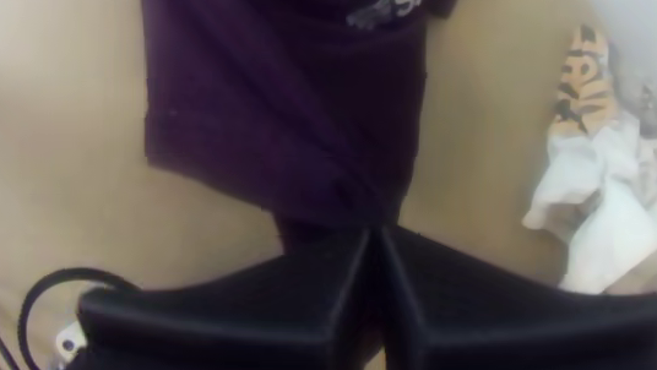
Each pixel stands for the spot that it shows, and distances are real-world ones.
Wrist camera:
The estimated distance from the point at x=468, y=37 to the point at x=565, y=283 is 25.7 cm.
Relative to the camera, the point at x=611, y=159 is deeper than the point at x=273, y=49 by 8.9 cm.
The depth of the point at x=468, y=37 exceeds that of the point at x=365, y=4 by 10.0 cm.
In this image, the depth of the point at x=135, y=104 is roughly 25.5 cm.
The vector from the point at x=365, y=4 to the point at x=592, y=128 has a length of 26.6 cm.
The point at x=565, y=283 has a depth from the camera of 34.3 cm.
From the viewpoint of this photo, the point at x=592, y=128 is 36.1 cm away.
